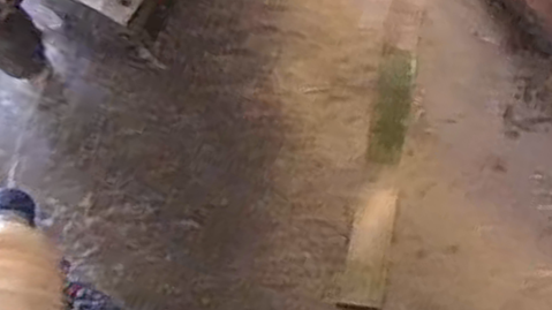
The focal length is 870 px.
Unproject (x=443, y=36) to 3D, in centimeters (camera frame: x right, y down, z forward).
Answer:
(14.1, -10.1, 72.9)

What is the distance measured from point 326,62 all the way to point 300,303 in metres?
0.205

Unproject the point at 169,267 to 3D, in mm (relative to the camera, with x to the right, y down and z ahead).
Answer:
(-82, 89, 706)

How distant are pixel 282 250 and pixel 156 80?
185mm

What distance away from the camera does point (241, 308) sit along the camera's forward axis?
0.685 m

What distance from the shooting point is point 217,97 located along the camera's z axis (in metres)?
0.750

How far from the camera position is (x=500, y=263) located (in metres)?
0.672

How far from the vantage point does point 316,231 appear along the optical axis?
27.53 inches

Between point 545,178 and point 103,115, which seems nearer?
point 545,178

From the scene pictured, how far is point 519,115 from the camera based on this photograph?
2.312 ft

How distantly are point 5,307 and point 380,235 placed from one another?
29.2 cm

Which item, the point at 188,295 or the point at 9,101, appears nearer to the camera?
the point at 188,295

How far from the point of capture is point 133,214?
0.727 meters

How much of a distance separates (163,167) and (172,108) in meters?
0.051

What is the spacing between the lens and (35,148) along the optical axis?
755 millimetres

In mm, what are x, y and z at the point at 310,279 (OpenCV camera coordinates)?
(27, 98, 685)

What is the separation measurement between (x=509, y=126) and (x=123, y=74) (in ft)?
1.074

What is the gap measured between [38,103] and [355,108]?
0.868ft

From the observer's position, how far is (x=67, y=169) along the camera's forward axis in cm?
74.5

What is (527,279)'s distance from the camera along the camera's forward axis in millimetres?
665

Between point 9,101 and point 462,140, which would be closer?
point 462,140
